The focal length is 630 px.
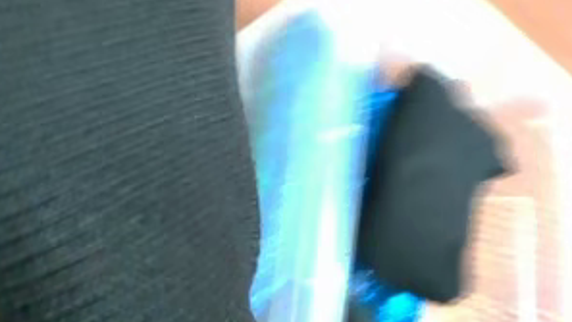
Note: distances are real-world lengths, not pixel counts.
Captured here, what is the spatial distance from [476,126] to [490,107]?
6.3 centimetres

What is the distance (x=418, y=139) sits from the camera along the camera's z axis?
1.668ft

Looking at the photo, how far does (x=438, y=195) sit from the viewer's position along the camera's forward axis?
1.666ft

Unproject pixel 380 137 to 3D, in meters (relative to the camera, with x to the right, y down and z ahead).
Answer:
(0.071, -0.019, 0.512)

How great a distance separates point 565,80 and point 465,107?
8.1cm

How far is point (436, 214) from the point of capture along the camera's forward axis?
1.659 feet

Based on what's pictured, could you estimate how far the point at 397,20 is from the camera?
49.0cm

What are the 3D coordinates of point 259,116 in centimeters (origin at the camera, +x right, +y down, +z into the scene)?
(-2.0, -3.2, 44.6)

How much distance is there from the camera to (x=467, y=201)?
51.8cm

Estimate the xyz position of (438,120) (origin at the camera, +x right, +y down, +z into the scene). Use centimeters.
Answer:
(11.5, -3.3, 51.6)

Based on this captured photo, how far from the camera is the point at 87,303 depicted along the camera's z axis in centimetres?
5.9

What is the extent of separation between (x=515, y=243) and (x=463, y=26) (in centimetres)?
18.7

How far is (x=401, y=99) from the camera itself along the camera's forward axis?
1.705 ft

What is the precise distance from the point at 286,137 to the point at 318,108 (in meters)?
0.034

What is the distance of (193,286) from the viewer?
6.8 cm

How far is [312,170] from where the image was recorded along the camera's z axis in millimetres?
372
